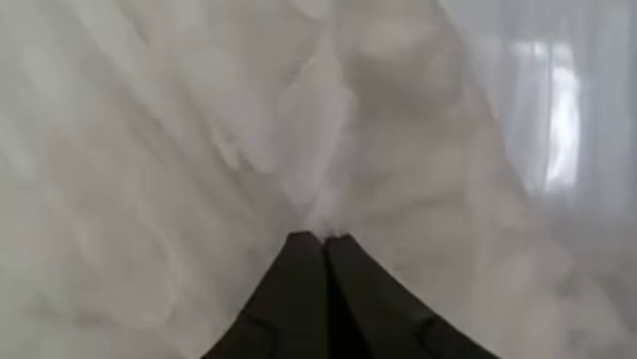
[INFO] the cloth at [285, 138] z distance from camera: 14 cm
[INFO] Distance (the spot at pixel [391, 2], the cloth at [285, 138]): 4 cm
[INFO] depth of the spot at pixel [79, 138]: 15 cm
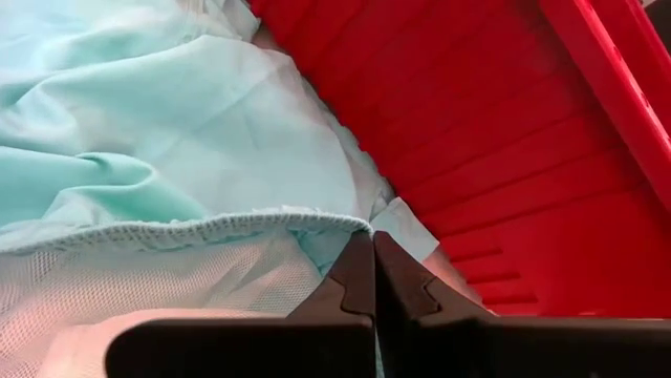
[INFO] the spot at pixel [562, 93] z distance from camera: 22 cm
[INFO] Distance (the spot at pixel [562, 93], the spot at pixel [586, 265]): 16 cm
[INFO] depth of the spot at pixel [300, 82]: 32 cm
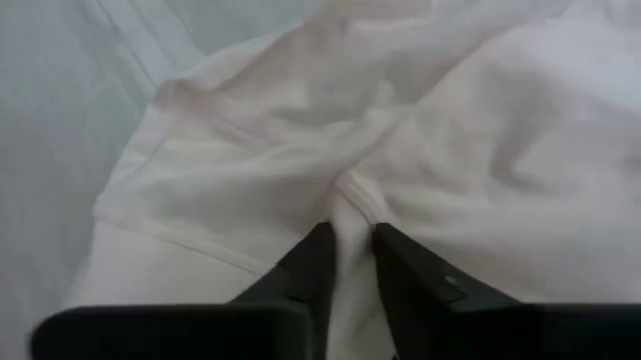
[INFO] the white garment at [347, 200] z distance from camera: 11 cm
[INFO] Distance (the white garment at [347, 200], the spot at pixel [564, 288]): 7 cm
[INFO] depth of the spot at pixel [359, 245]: 11 cm
